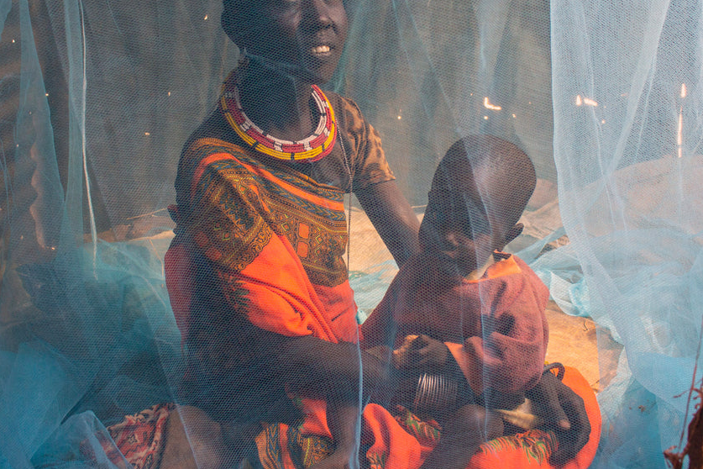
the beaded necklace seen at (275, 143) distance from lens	43.2 inches
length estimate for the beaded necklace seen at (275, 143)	7.1 inches
